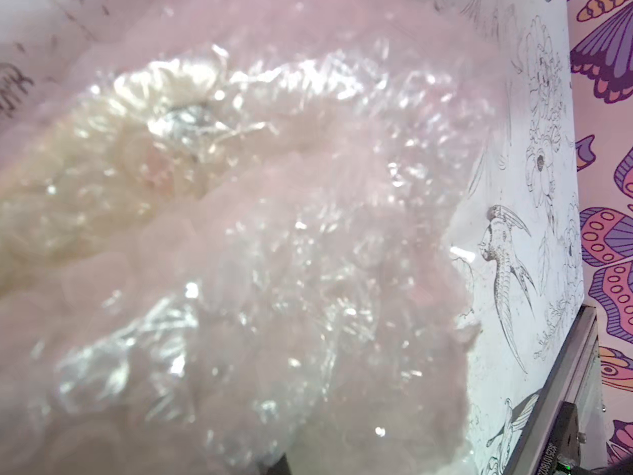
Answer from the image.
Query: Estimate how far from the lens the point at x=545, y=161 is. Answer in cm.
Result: The camera is 37.8 cm from the point at x=545, y=161.
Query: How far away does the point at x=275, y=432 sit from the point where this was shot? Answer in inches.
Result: Approximately 3.3 in.
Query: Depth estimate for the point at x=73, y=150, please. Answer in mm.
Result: Around 65 mm.
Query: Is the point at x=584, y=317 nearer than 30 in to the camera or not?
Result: yes
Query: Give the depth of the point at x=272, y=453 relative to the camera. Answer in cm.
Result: Somewhere near 7.5 cm.
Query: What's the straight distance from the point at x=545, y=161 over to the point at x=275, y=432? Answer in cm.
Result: My estimate is 39.0 cm.
